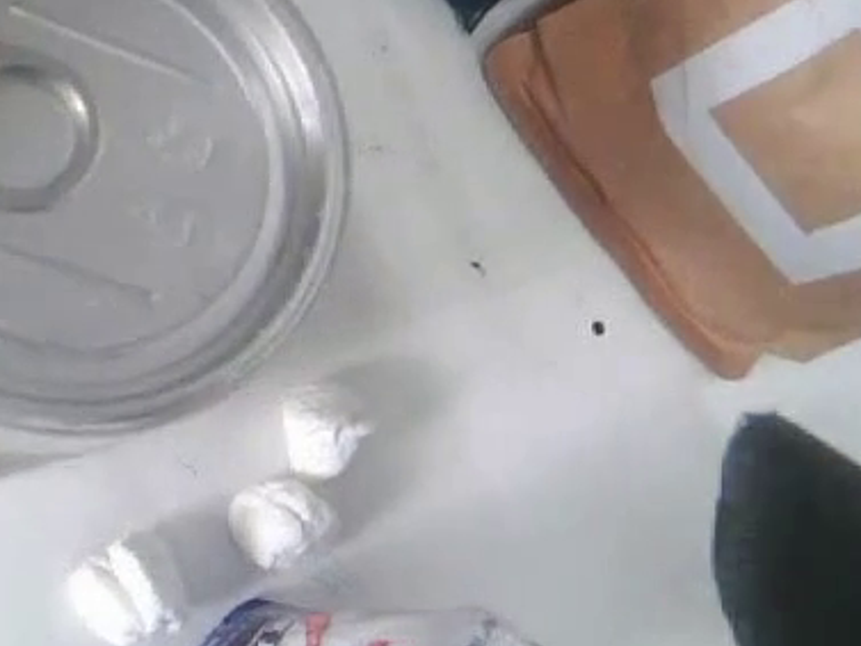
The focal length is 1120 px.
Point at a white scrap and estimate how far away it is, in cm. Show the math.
Position in the image: (284, 521)
Opposite edges: (240, 547), (317, 493)
Size in the image = sqrt((317 - 240)**2 + (547 - 493)**2) = 94 px
Physical size ~ 2.1 cm
Depth = focal length * physical size / size in the image = 1120 * 2.1 / 94 = 25.0 cm
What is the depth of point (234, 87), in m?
0.157
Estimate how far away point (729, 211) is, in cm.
28.8
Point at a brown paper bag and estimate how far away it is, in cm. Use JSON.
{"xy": [782, 110], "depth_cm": 26.4}
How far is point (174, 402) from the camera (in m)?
0.146
